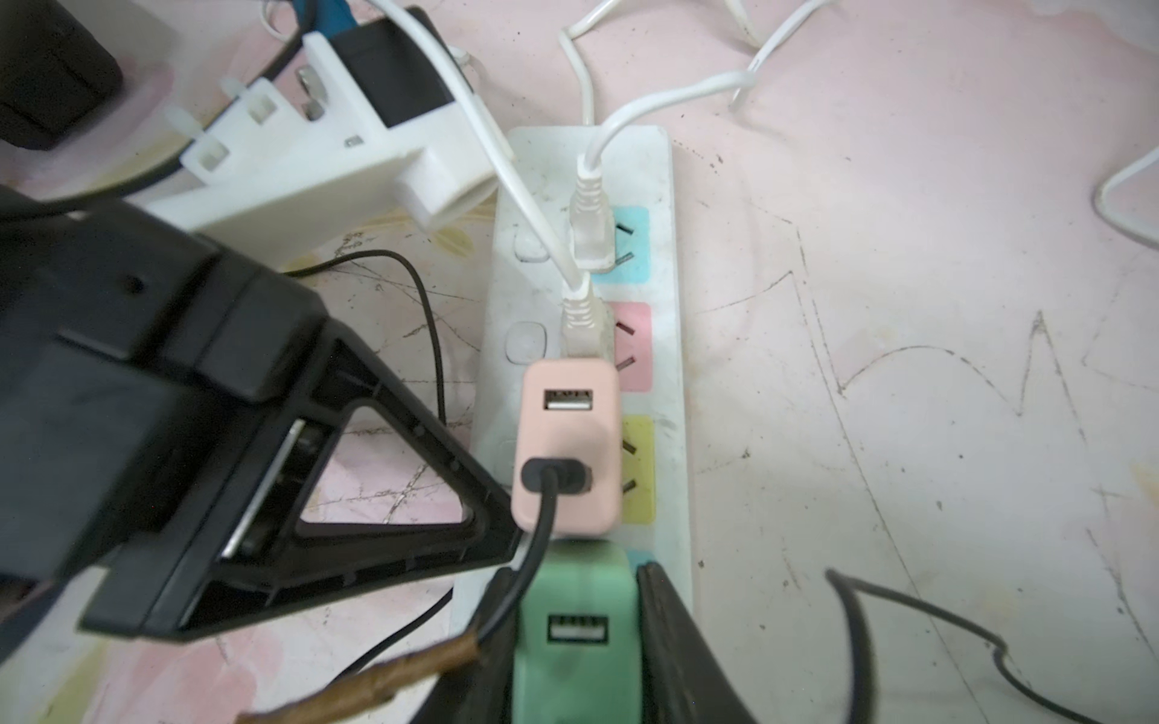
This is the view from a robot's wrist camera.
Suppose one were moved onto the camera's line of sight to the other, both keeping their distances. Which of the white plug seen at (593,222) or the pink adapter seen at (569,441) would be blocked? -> the white plug
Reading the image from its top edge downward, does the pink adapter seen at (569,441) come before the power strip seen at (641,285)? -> no
